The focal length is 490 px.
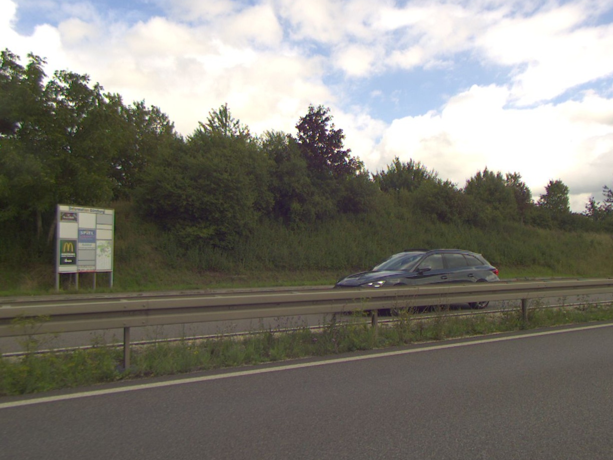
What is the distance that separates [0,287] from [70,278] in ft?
10.3

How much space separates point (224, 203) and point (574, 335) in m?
20.6

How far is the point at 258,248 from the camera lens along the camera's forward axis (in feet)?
92.6

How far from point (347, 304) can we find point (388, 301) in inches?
32.4

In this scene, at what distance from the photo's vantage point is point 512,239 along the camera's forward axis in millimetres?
40713

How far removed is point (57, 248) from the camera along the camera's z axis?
19.2 metres

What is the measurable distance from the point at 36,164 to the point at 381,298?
16343 millimetres

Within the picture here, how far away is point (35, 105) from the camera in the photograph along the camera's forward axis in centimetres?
1968

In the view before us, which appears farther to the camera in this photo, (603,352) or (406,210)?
(406,210)

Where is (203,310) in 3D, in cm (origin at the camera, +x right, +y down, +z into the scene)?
(-133, 100, 633)

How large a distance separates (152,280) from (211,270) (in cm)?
330

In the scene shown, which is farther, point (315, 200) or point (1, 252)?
point (315, 200)

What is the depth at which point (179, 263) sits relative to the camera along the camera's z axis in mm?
24608

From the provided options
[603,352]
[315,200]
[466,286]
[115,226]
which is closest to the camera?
[603,352]

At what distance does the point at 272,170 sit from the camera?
32362 mm

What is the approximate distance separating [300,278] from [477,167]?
36.5 m

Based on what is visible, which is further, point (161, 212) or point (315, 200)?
point (315, 200)

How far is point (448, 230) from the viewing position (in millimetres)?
38072

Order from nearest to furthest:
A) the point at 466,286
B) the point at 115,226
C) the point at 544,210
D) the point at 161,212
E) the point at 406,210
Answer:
the point at 466,286 → the point at 115,226 → the point at 161,212 → the point at 406,210 → the point at 544,210

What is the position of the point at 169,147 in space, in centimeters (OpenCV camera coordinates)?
(-780, -452, 2783)

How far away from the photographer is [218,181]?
25.9m

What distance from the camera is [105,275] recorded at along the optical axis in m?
21.1

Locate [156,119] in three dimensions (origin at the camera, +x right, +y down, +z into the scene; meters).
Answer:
(-10.53, -7.46, 34.40)
